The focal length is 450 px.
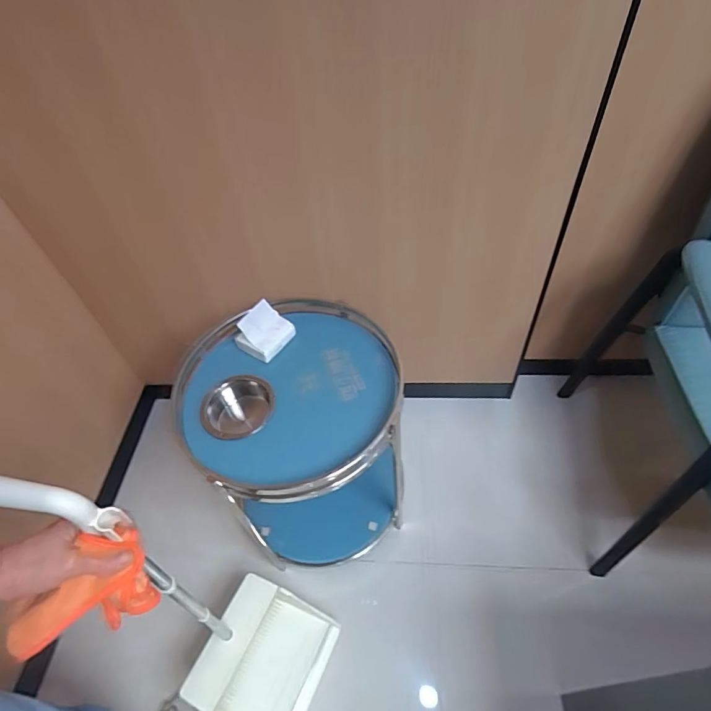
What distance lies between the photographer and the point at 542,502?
128.4 centimetres

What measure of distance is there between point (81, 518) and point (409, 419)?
1.127m

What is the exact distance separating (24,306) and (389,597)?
1121 millimetres

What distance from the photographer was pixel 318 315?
3.361ft

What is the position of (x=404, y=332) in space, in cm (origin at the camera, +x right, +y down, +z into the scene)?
(13.5, -6.2, 123.1)

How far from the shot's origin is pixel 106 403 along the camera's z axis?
1.308m

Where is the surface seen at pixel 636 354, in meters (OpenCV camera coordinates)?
(0.812, -0.003, 1.302)

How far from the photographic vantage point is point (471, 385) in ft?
4.605

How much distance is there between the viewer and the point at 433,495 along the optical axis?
1.316 meters

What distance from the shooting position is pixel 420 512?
4.164 ft

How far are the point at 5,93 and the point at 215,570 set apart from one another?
1.173 metres

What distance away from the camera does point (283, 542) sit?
1.146 metres

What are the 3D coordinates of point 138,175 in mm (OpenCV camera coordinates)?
(-484, -401, 1005)

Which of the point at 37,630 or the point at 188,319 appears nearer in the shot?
the point at 37,630

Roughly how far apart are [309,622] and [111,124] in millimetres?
1147

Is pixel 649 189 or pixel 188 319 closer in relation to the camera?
pixel 649 189

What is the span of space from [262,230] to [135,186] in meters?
0.298

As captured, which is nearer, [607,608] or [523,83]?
[523,83]

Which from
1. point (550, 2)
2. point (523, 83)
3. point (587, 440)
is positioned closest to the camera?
point (550, 2)

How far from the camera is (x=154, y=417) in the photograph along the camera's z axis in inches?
57.11

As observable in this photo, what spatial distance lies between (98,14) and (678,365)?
4.354 feet

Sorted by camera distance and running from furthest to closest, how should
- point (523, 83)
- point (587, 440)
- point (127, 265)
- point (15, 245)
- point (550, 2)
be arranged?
1. point (587, 440)
2. point (127, 265)
3. point (15, 245)
4. point (523, 83)
5. point (550, 2)

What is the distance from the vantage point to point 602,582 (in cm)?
110.2
